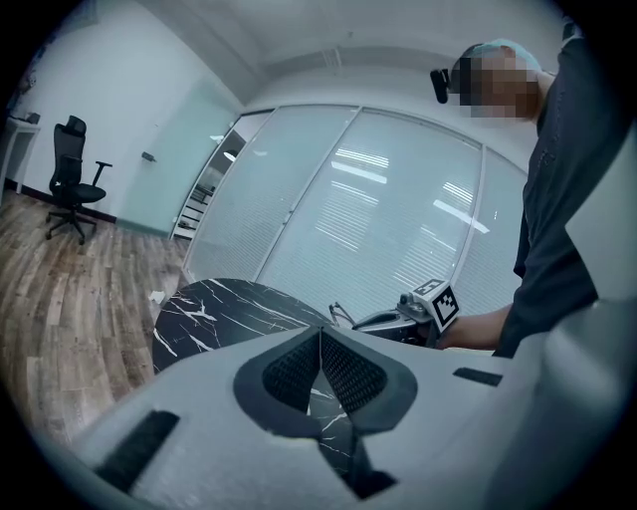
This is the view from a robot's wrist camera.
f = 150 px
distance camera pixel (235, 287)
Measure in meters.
0.589 meters

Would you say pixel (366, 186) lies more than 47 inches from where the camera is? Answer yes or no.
no

